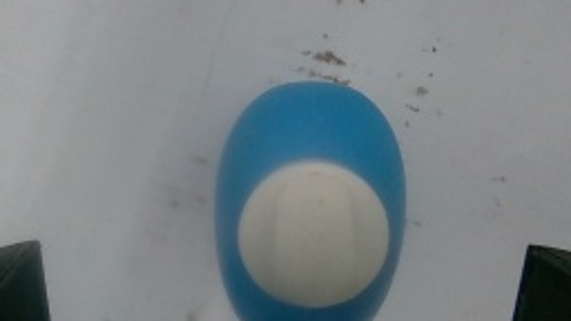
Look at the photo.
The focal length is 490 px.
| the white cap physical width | 3.2 cm |
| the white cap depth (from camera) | 9.7 cm |
